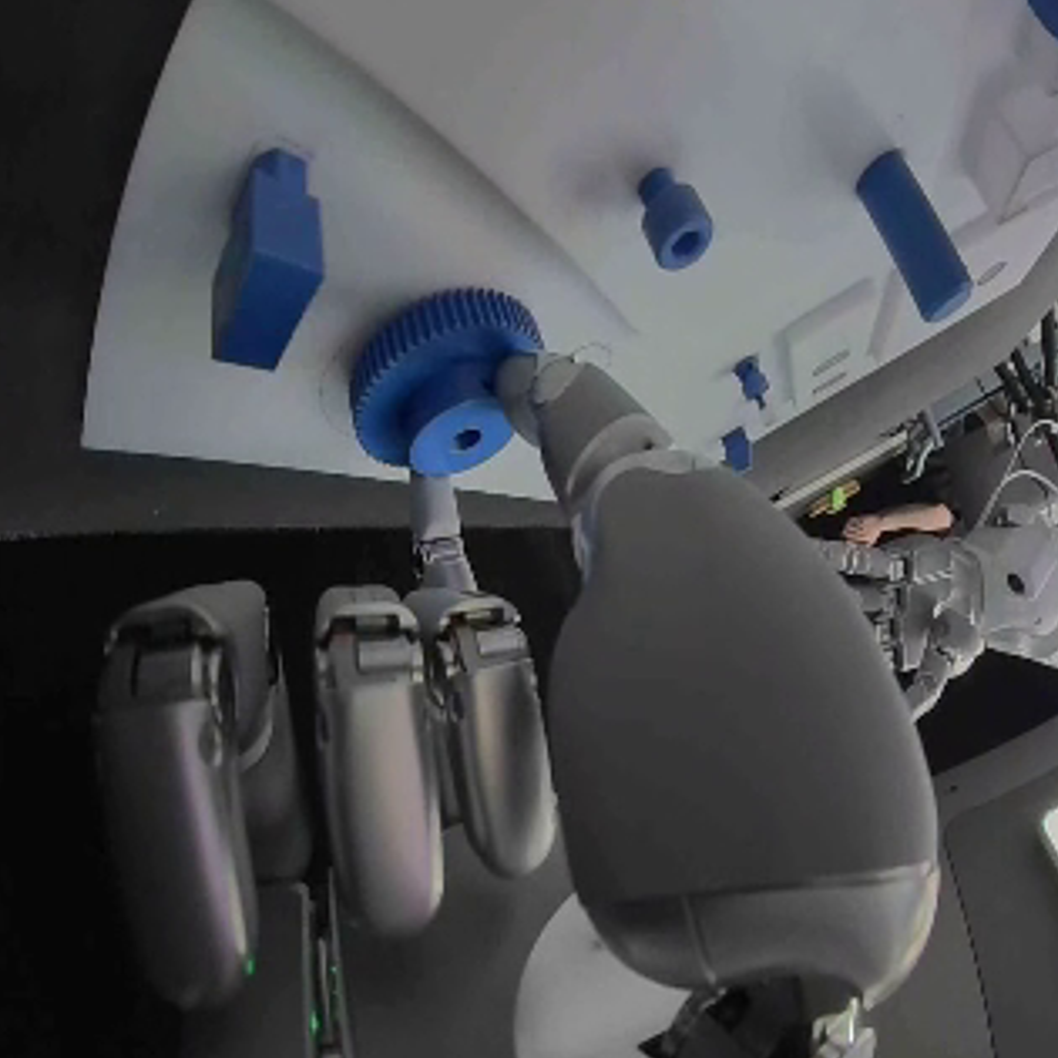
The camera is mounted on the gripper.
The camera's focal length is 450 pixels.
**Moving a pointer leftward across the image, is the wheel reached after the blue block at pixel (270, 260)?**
no

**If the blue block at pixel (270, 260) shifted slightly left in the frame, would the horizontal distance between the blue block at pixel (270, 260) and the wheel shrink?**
no

